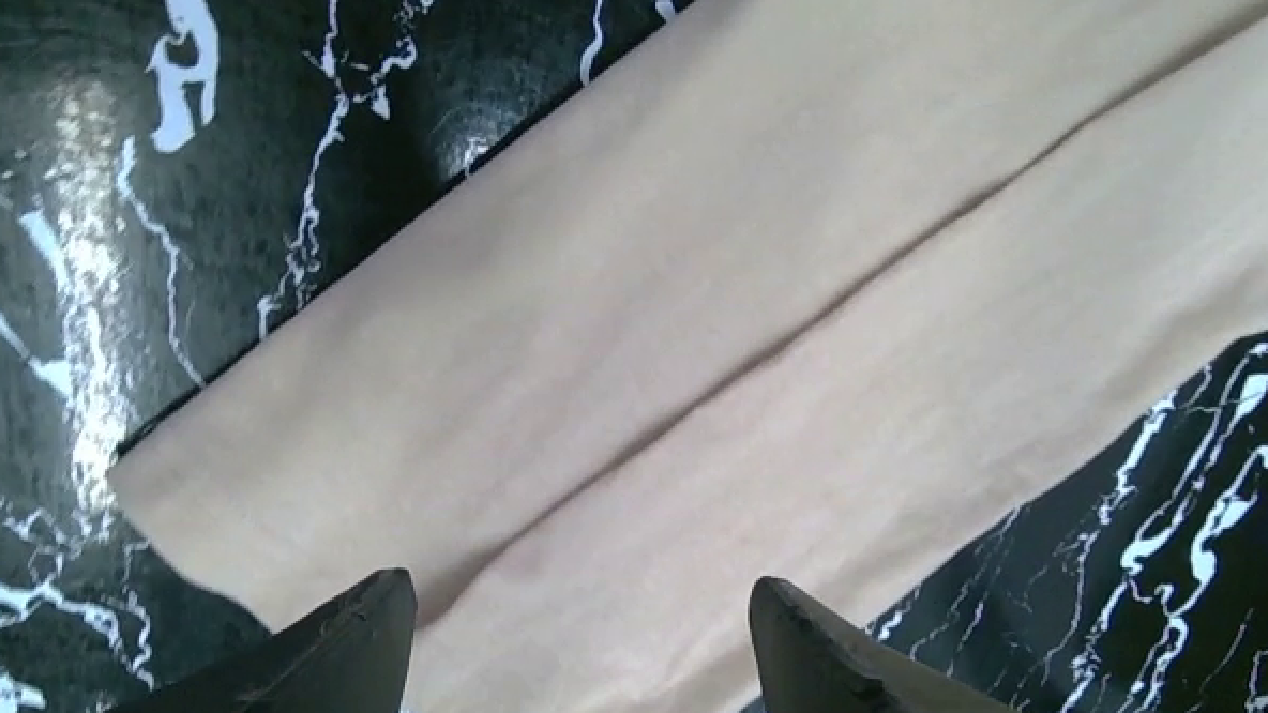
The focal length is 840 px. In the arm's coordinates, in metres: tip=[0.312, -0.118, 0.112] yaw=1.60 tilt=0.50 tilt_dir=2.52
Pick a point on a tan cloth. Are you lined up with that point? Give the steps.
Tan cloth: pixel (506, 367)
Spot straight below the gripper: (472, 396)
Gap right in the picture ≈ 0.009 m
Gap up in the picture ≈ 0.008 m
Picture right, in the arm's axes = (cos(yaw), sin(yaw)) = (cos(1.60), sin(1.60)) = (-0.029, 1.000)
Picture up, in the arm's axes = (-sin(yaw), cos(yaw)) = (-1.000, -0.029)
Move = gap right · picture right + gap up · picture up = 0.009 · (-0.029, 1.000) + 0.008 · (-1.000, -0.029) = (-0.008, 0.009) m
Goal = tip + move = (0.312, -0.118) + (-0.008, 0.009) = (0.304, -0.109) m
Distance to move = √((-0.008)² + 0.009²) = 0.012 m
Lined up (within 0.02 m)? 0.012 < 0.02, so yes
